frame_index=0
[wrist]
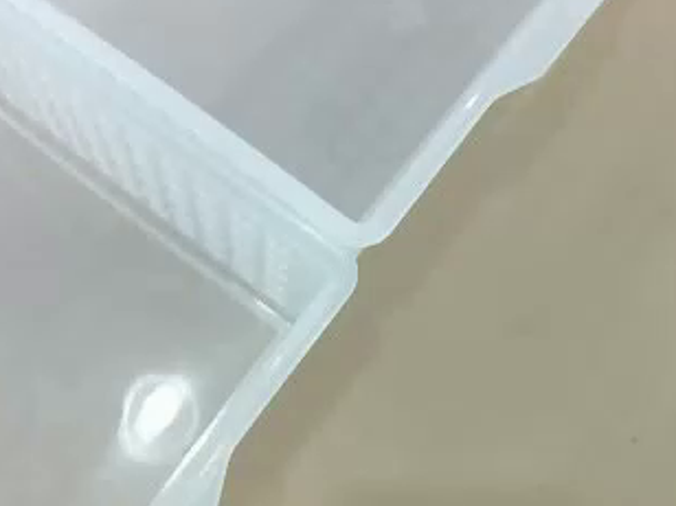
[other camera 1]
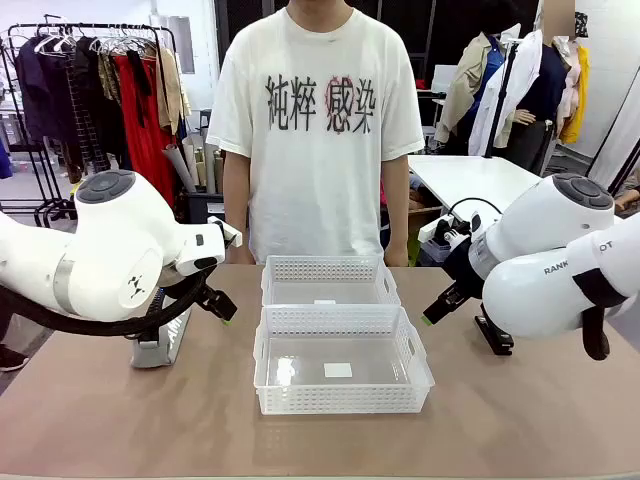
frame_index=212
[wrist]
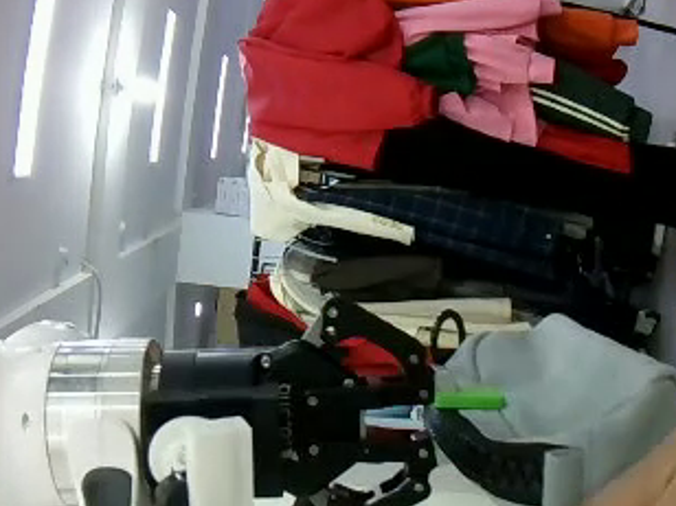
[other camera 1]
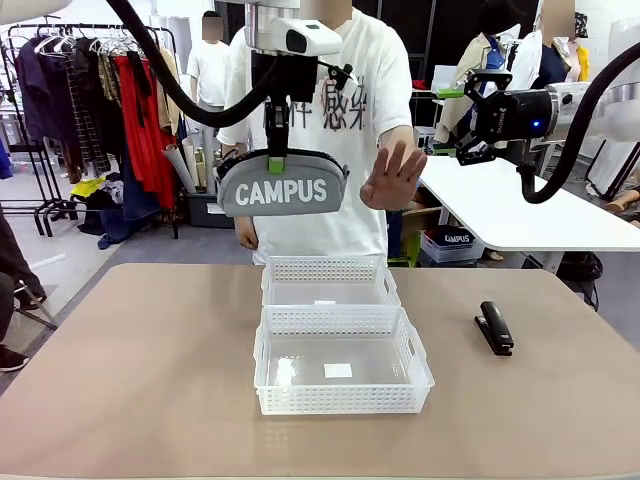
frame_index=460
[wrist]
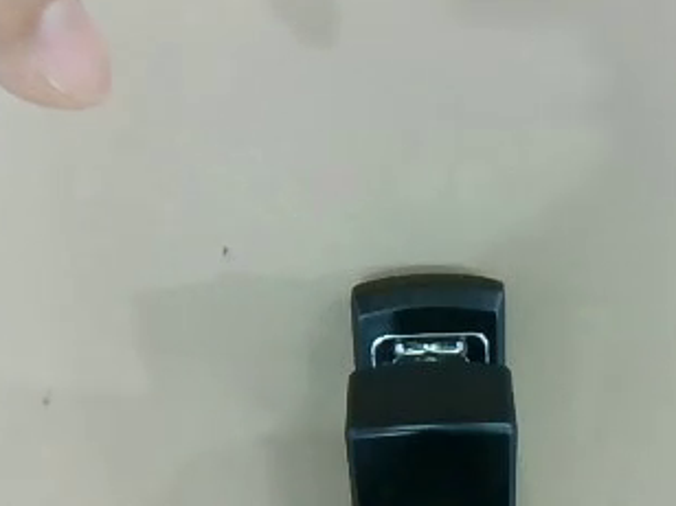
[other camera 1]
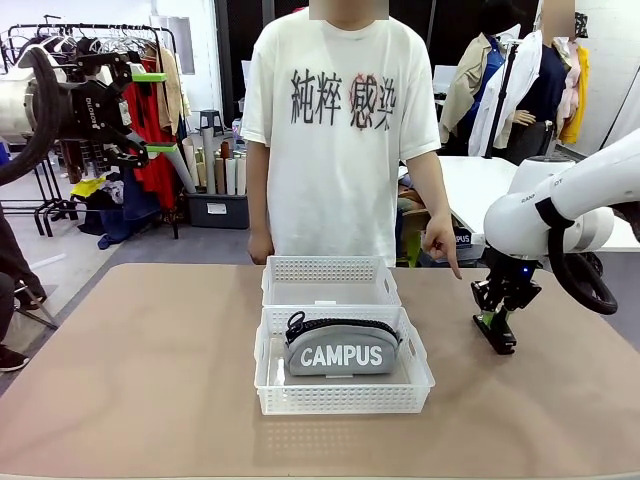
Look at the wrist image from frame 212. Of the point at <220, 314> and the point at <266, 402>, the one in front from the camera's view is the point at <266, 402>.
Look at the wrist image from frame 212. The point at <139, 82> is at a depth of 412 cm.
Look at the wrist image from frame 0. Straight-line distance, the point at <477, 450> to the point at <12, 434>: 15 cm.
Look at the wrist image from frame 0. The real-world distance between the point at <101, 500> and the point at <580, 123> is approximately 22 cm.
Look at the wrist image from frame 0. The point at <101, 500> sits 24 cm from the camera.
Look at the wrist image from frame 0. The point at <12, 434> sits 24 cm from the camera.
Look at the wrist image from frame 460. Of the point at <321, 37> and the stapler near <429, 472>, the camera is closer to the stapler near <429, 472>.
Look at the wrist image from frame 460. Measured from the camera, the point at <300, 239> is 17 cm away.
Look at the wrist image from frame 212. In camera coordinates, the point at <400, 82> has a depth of 167 cm.
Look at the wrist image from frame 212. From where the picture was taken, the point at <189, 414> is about 36 cm away.
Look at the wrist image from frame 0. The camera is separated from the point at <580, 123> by 29 cm.
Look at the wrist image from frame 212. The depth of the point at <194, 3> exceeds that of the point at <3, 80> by 221 cm.
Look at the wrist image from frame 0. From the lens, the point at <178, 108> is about 20 cm away.
